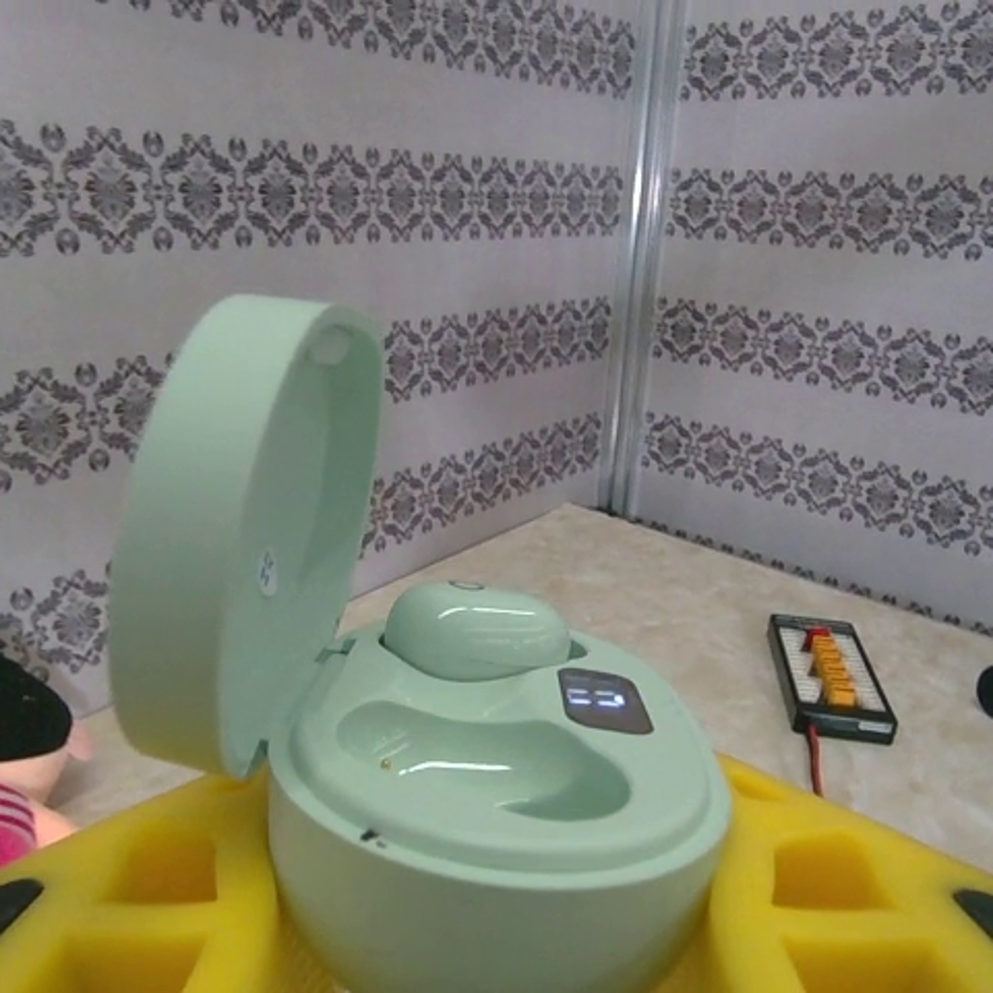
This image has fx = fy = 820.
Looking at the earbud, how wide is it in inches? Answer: 0.4
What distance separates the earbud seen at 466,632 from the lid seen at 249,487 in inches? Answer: 1.6
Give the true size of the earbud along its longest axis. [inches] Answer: 0.8
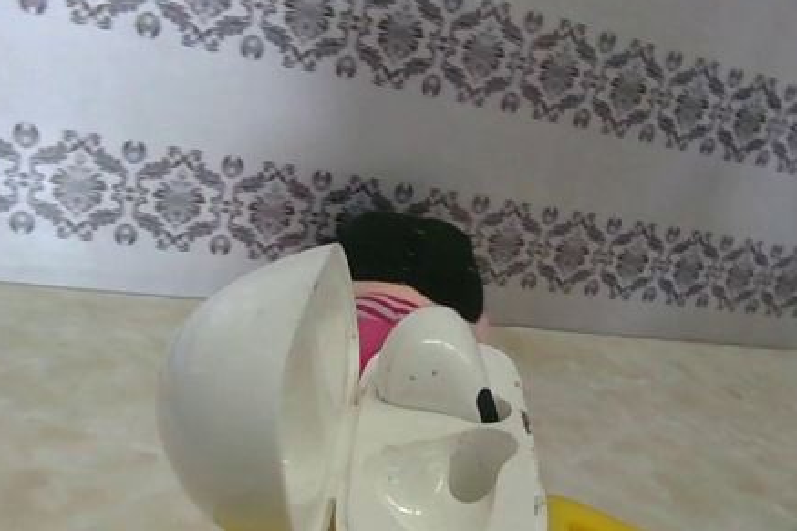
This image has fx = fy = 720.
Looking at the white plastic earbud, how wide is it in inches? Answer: 0.5
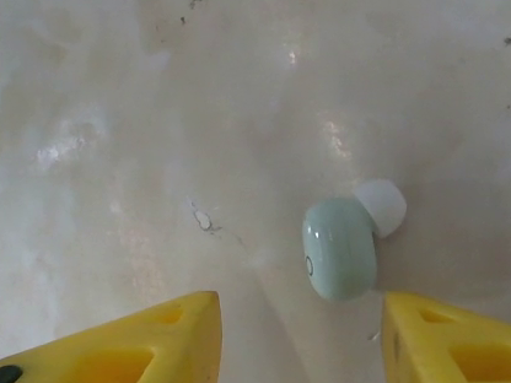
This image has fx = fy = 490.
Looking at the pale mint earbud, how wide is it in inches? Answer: 0.9
